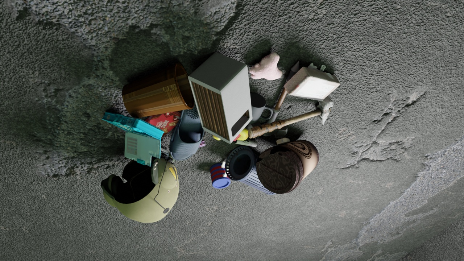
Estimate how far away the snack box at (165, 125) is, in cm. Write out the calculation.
Edge pixels: (145, 120), (180, 113)
Actual size ≈ 12.1 cm
Size in pixels = sqrt((180 - 145)^2 + (120 - 113)^2) = 36 px
Focal length ≈ 330 px
Depth = focal length * actual size / size in pixels = 330 * 12.1 / 36 = 110.9 cm
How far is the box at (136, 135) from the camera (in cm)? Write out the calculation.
Edge pixels: (102, 119), (161, 144)
Actual size ≈ 19.2 cm
Size in pixels = sqrt((161 - 102)^2 + (144 - 119)^2) = 64 px
Depth = focal length * actual size / size in pixels = 330 * 19.2 / 64 = 99.0 cm
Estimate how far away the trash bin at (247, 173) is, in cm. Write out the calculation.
Edge pixels: (244, 145), (265, 193)
Actual size ≈ 21.0 cm
Size in pixels = sqrt((265 - 244)^2 + (193 - 145)^2) = 52 px
Depth = focal length * actual size / size in pixels = 330 * 21.0 / 52 = 133.3 cm
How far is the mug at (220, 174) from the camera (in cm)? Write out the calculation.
Edge pixels: (212, 165), (224, 188)
Actual size ≈ 10.5 cm
Size in pixels = sqrt((224 - 212)^2 + (188 - 165)^2) = 26 px
Depth = focal length * actual size / size in pixels = 330 * 10.5 / 26 = 133.3 cm
